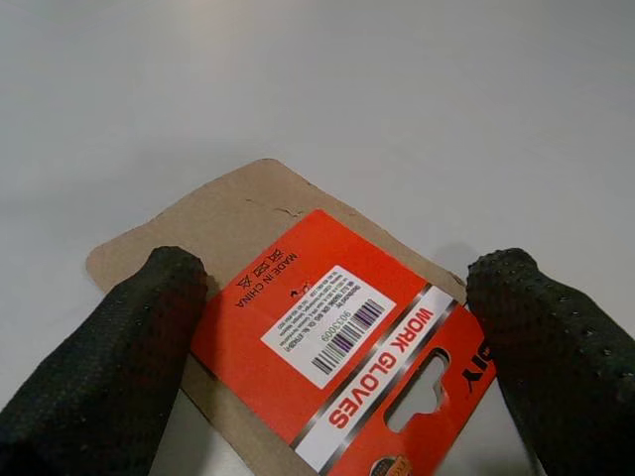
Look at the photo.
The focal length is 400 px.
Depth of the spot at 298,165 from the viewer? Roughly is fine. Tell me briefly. 15 cm.
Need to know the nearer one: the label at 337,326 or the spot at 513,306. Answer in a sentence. The nearer one is the spot at 513,306.
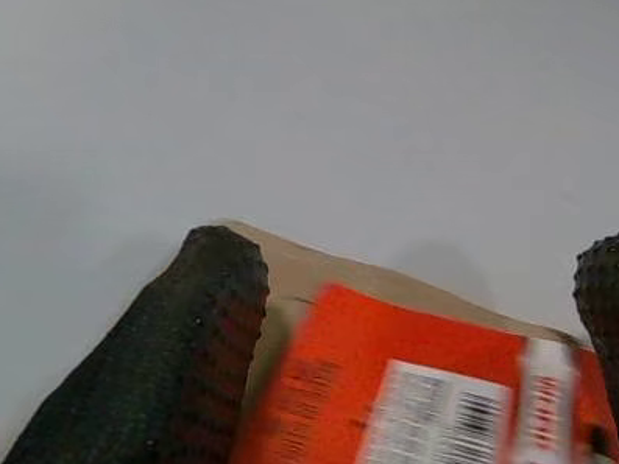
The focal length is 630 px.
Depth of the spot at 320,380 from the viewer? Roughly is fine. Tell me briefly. 10 cm.
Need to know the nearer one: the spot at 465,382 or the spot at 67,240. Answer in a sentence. The nearer one is the spot at 465,382.
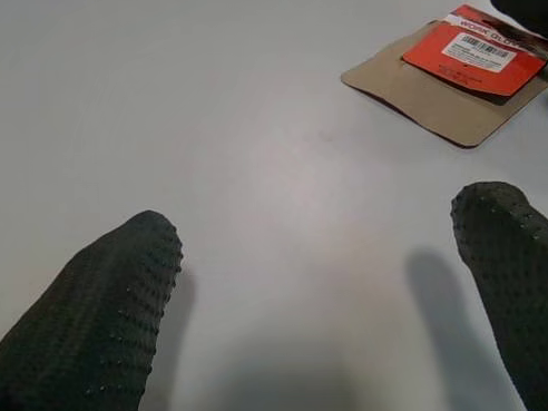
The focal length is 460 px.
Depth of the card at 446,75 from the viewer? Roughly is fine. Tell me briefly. 20 cm.
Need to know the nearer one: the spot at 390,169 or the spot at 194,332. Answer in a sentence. The nearer one is the spot at 194,332.
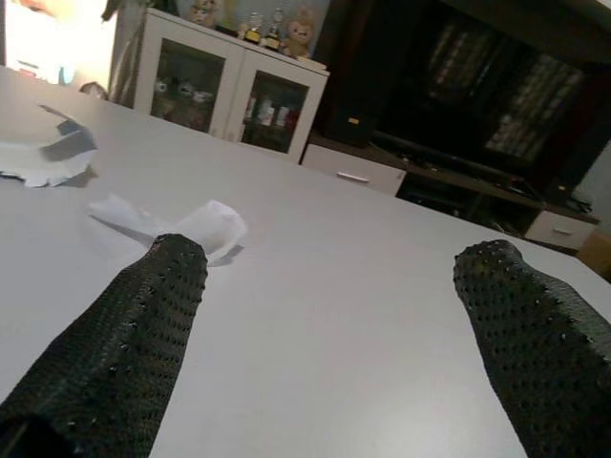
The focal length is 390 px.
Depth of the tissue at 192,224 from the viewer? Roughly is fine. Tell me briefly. 40 cm.
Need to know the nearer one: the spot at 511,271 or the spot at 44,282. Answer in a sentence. The nearer one is the spot at 511,271.
